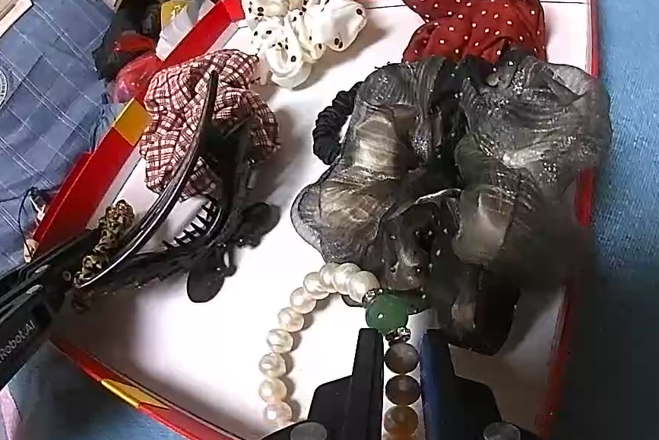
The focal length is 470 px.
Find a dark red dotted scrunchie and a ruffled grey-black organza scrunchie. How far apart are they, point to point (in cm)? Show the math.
Dark red dotted scrunchie: pixel (476, 0), depth: about 19.2 cm
Ruffled grey-black organza scrunchie: pixel (460, 161), depth: about 11.6 cm
Difference across the image: about 8.7 cm
Depth difference = 19.2 - 11.6 = 7.6 cm
Straight-line distance = sqrt(difference across the image^2 + depth difference^2) = sqrt(8.7^2 + 7.6^2) = 11.6 cm
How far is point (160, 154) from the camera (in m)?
0.212
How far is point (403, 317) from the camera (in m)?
0.136
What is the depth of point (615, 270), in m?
0.147
